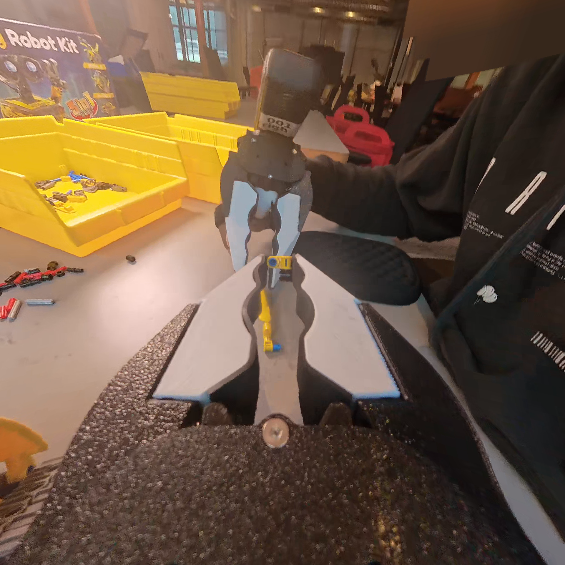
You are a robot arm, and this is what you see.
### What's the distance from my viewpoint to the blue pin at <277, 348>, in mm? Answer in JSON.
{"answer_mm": 222}

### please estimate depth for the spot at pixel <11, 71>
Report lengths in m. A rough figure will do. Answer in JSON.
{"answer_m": 0.39}

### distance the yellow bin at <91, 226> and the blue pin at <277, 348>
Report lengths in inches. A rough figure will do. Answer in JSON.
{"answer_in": 10}

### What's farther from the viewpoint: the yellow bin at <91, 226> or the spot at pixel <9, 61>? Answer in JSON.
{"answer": "spot at pixel <9, 61>"}

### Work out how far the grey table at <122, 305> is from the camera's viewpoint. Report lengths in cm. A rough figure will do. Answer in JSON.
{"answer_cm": 25}

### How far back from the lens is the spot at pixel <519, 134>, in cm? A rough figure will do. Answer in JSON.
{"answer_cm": 21}

